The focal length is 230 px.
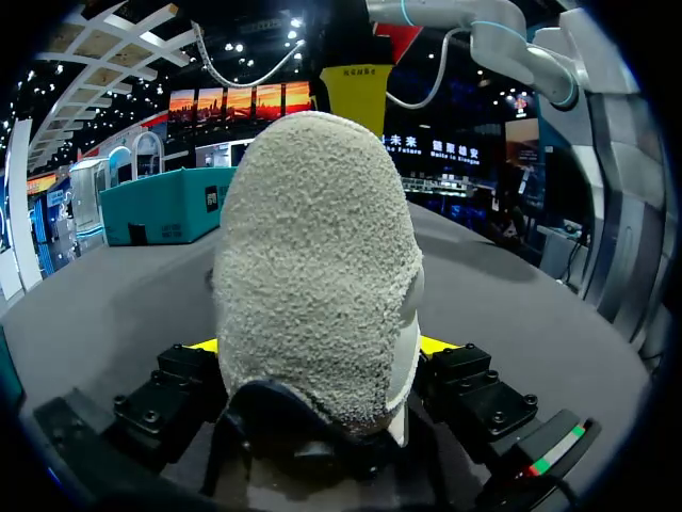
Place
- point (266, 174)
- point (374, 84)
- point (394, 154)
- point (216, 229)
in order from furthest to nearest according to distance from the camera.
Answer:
point (394, 154) > point (216, 229) > point (374, 84) > point (266, 174)

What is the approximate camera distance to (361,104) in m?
0.074

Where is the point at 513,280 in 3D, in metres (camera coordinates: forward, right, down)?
(0.235, 0.245, 0.034)

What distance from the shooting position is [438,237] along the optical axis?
0.415 m

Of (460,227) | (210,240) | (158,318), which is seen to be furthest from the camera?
(460,227)

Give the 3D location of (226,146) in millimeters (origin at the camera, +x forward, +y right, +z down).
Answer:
(3946, -2244, -2274)

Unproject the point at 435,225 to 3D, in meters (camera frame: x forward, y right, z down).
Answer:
(0.509, 0.248, -0.073)

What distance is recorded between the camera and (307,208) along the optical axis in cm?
4.6

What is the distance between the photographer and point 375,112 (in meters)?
0.078

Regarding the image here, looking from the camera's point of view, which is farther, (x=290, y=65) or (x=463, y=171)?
(x=290, y=65)

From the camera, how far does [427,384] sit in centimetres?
6.9

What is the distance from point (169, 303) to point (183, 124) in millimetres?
5492

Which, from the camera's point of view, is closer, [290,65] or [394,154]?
[394,154]

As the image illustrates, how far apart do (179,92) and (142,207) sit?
220.98 inches

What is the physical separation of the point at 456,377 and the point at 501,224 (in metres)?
3.644

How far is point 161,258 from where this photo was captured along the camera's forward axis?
11.58 inches

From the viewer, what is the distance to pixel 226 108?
363.0 centimetres

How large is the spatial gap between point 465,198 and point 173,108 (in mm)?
6050

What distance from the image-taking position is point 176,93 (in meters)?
3.197

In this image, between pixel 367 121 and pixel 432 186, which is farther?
pixel 432 186

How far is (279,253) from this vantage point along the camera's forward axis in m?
0.046

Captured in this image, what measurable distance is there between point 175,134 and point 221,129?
120.9cm

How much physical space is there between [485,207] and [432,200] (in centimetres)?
93.6
